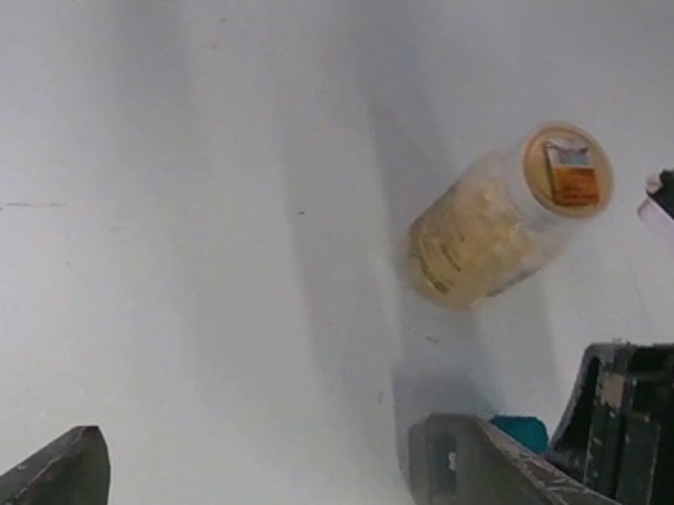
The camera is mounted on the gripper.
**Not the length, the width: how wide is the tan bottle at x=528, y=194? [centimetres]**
Best guess: 4.5 centimetres.

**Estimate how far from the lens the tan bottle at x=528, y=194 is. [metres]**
0.286 metres from the camera.

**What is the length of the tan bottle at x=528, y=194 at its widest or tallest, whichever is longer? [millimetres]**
96 millimetres, roughly.

